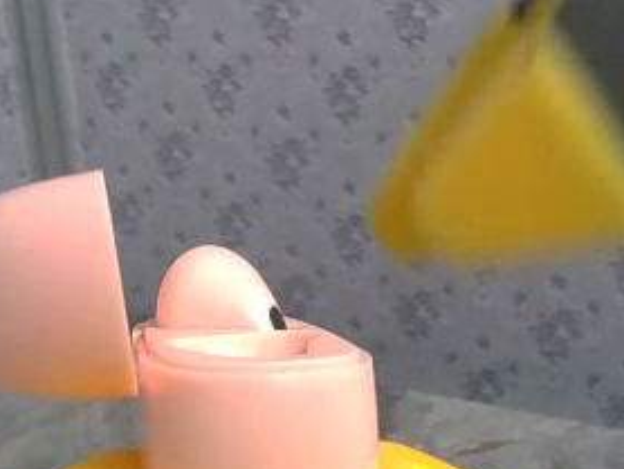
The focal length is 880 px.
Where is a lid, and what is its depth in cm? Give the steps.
Location: (30, 268)
Opposite edges: (14, 190), (47, 396)
Span in pixels = √((47 - 14)² + (396 - 190)²) = 209 px
Physical span ≈ 2.0 cm
Distance from the camera = focal length · physical span / span in pixels = 880 · 2.0 / 209 = 8.4 cm
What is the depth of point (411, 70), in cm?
71.8
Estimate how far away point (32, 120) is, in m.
0.869
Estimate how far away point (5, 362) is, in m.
0.085
